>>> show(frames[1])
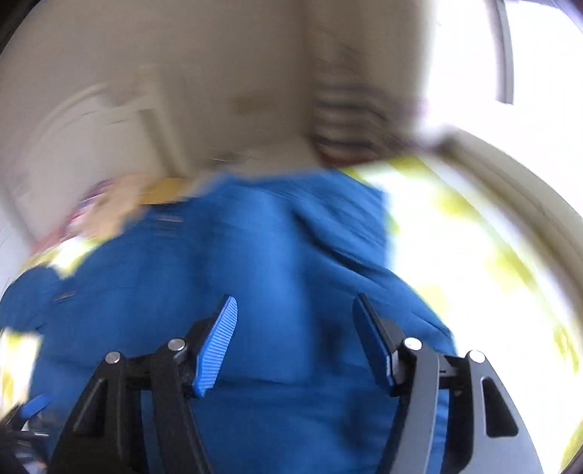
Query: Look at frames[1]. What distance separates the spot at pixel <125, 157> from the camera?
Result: 87.1 cm.
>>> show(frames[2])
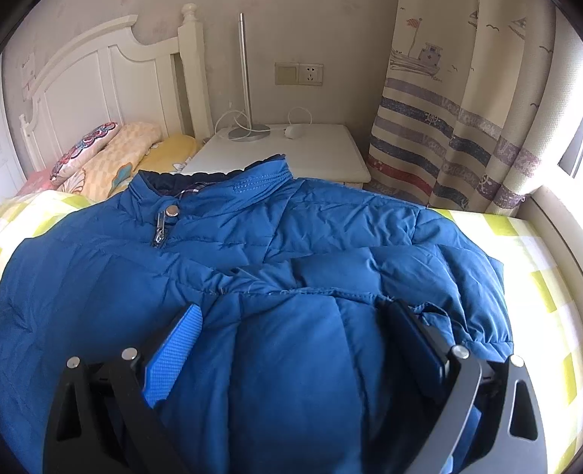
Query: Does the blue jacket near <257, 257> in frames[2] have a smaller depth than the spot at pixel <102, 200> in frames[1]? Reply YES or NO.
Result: YES.
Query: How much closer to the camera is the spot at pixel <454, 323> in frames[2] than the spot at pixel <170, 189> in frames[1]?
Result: 77.2 cm.
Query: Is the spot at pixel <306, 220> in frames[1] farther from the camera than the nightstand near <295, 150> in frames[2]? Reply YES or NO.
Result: NO.
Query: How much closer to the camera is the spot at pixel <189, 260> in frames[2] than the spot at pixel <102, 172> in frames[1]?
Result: 75.4 cm.
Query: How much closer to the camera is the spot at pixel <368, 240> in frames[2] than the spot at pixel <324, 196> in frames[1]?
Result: 8.8 cm.
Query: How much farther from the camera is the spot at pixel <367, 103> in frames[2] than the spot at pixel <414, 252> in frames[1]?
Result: 53.5 cm.
